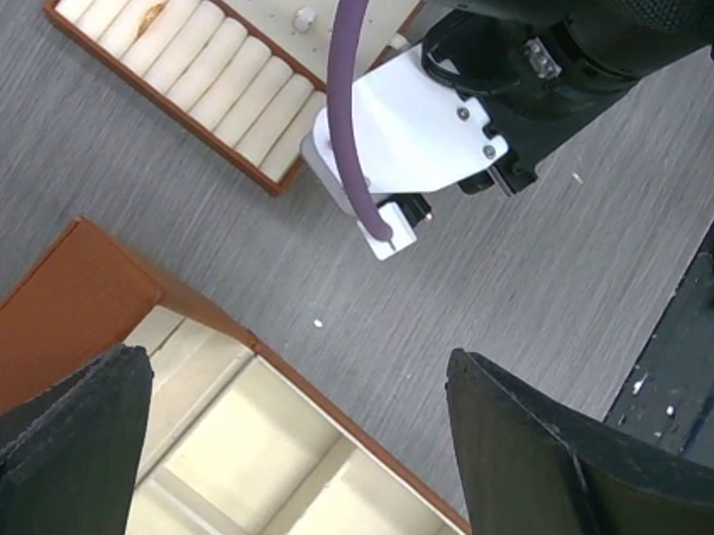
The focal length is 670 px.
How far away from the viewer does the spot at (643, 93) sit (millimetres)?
436 millimetres
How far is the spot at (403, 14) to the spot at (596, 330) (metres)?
0.227 metres
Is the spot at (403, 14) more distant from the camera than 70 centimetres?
no
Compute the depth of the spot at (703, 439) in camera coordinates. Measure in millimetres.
444 millimetres
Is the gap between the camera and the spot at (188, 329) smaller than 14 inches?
yes
